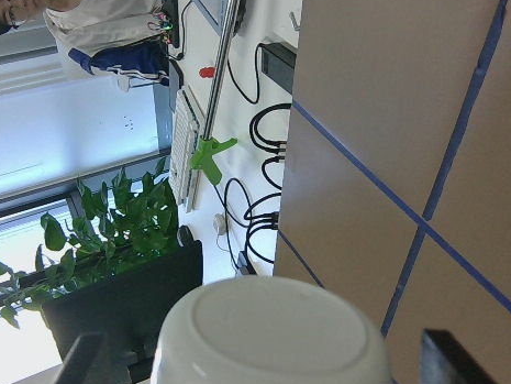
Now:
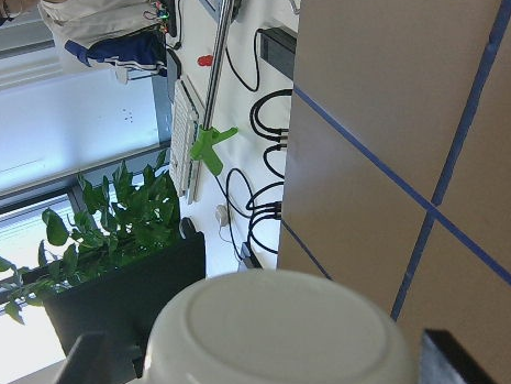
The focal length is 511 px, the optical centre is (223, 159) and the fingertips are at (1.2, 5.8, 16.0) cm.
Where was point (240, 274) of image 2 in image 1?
[237, 280]
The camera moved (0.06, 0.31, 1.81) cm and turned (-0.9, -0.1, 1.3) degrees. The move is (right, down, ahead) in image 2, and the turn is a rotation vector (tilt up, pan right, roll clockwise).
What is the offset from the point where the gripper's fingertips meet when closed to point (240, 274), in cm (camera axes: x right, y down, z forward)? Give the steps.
In image 1: (237, 280)
Lens distortion: small
Without the rotation = (237, 280) rotated by (0.9, 0.1, -1.3) degrees = (240, 271)
Disparity in y = 271 - 274 = -3 px, too small to triangulate
Estimated depth ≈ 14.0 cm
Right of the camera = (x - centre x) · depth / focal length = (240 - 223) · 14.0 / 511 = 0.5 cm
Down from the camera = (y - centre y) · depth / focal length = (274 - 159) · 14.0 / 511 = 3.2 cm
From the fingertips = (right, down, depth) - fingertips = (0.5, 3.2, 14.0) - (1.2, 5.8, 16.0) = (-0.7, -2.6, -2.0) cm
Would closing now pinch that exact spot? no
